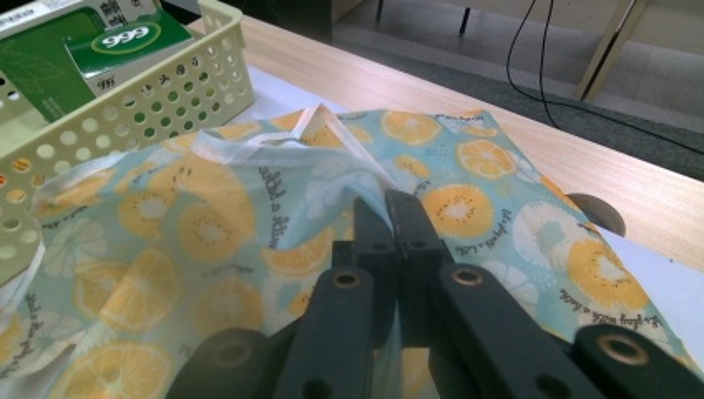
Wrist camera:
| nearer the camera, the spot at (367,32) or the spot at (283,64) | The spot at (283,64) |
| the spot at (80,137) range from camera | 0.243 m |
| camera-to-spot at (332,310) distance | 0.063 m |
